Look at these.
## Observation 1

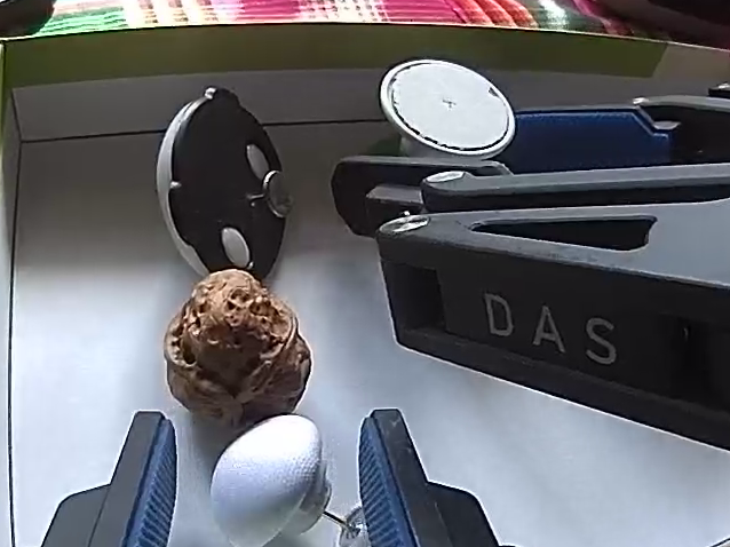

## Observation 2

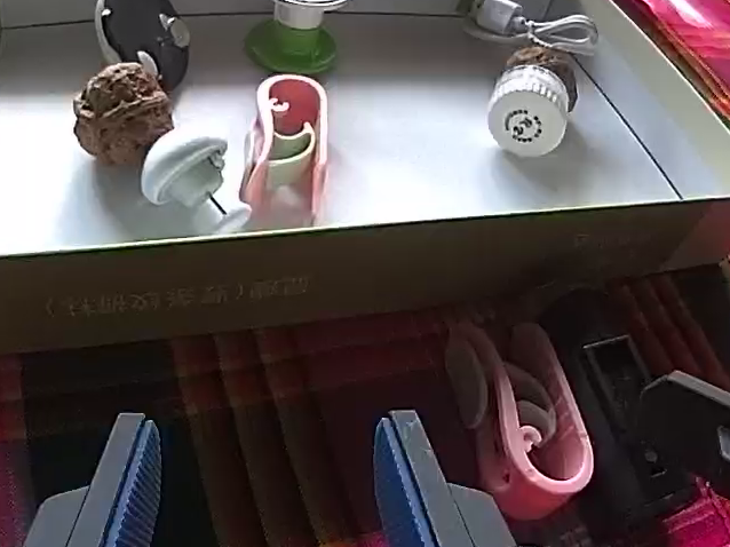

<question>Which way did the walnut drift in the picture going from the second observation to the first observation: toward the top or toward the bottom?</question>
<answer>Toward the bottom.</answer>
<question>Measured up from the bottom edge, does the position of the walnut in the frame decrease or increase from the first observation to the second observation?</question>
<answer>Increase.</answer>
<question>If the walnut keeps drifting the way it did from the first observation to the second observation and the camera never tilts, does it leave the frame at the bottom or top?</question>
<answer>Top.</answer>
